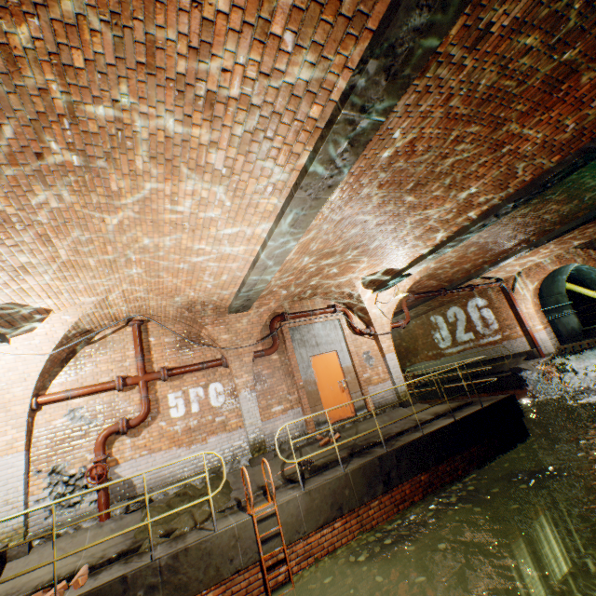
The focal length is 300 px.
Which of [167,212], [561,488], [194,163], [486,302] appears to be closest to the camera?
[194,163]

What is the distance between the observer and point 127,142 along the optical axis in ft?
10.3

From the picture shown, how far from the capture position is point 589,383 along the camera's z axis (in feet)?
37.7

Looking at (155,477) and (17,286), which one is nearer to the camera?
(17,286)

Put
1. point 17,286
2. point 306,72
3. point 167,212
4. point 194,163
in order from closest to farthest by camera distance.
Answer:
point 306,72
point 194,163
point 167,212
point 17,286

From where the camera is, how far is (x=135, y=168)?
3.47m

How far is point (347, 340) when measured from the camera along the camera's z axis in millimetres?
10312

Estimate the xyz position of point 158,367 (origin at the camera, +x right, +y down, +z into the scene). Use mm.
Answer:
(-3686, 1837, 7891)

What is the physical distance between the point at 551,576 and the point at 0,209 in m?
13.3

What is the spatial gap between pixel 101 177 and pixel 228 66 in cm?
198

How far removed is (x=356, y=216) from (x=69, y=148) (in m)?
4.46

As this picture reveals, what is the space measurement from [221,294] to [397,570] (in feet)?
22.9

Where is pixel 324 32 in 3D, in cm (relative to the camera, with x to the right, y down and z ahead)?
(22, -219, 245)

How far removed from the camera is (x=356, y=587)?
5.74 meters

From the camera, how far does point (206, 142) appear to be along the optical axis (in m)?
3.31

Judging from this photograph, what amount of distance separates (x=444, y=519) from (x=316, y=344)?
544 centimetres

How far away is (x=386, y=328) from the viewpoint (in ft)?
36.0

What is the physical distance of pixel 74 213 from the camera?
3871mm

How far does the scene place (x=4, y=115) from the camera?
2590 millimetres

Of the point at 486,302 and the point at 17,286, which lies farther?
the point at 486,302

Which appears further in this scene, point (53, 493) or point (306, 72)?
point (53, 493)

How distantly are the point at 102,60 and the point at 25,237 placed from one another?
2741 mm

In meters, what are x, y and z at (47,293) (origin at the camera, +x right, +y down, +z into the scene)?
(-4.44, -0.07, 5.30)
